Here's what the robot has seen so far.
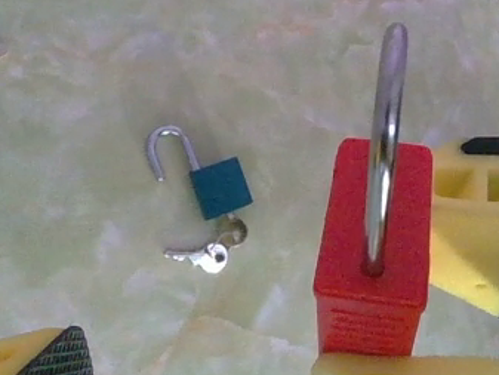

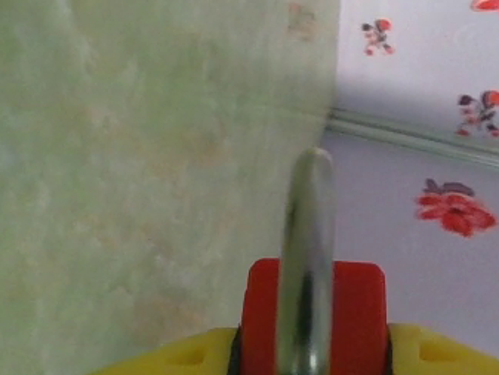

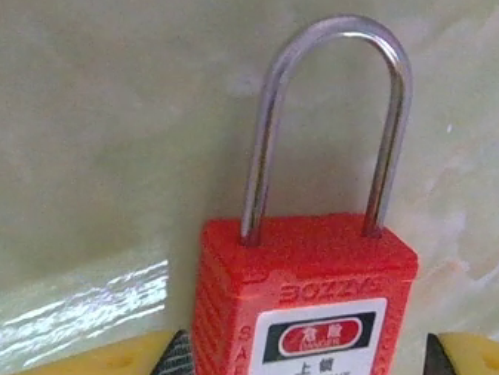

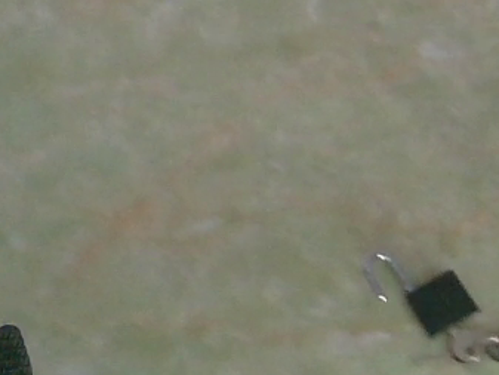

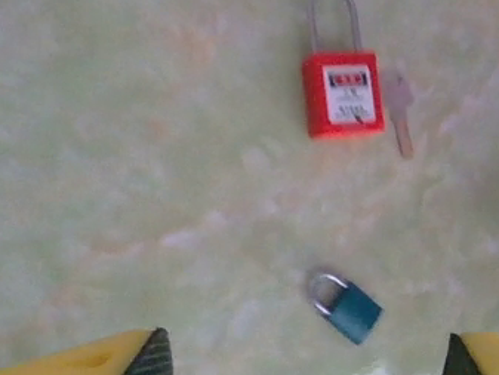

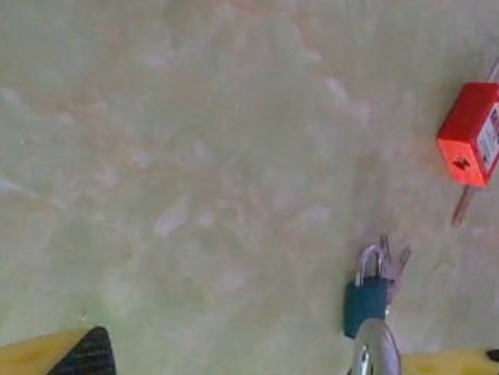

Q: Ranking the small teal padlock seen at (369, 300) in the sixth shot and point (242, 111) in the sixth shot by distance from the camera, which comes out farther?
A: the small teal padlock seen at (369, 300) in the sixth shot
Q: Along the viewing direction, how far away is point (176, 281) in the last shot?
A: 201 mm
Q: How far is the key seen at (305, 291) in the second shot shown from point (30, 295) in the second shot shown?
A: 174 mm
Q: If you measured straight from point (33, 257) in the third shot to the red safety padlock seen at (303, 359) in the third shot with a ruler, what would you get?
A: 52 mm
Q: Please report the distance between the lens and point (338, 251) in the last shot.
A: 262 mm
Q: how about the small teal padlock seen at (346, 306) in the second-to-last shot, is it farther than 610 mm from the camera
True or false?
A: false
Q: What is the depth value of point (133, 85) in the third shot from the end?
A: 422 mm
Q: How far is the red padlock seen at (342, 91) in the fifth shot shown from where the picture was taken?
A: 310 mm
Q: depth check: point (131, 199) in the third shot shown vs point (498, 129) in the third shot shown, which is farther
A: point (498, 129) in the third shot shown
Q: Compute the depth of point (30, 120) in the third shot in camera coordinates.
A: 96 mm
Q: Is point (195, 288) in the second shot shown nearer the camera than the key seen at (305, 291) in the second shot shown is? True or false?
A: false
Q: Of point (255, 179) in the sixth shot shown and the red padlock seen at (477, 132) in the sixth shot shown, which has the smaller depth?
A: point (255, 179) in the sixth shot shown
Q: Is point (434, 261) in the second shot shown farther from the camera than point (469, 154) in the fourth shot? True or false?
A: true
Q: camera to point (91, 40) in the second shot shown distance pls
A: 213 mm
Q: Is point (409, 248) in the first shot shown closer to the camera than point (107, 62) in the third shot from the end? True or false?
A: true
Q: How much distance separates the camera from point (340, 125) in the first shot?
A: 329 mm
